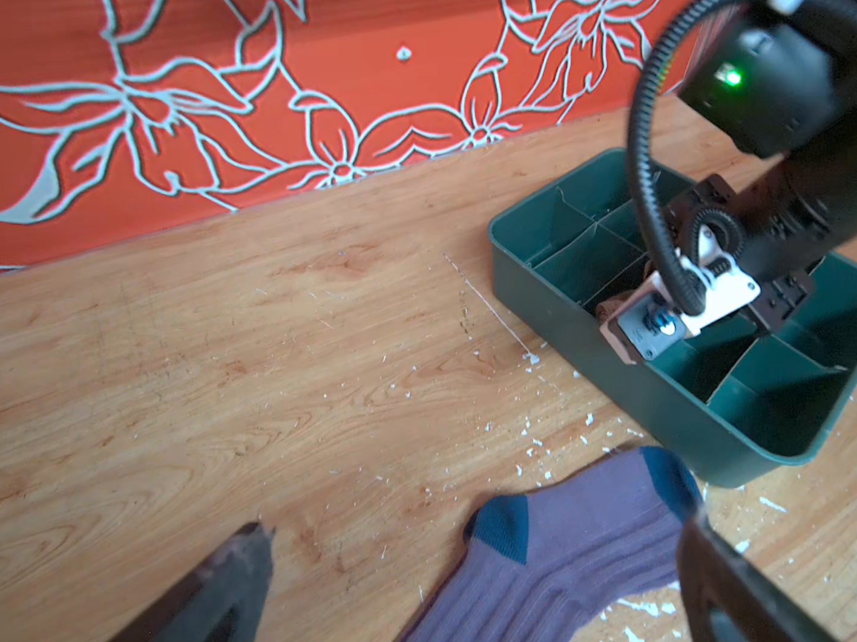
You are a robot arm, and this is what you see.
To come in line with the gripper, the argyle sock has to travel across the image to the left.
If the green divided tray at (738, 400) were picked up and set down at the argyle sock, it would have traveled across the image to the left.
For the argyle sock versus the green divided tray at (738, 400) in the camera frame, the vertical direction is down.
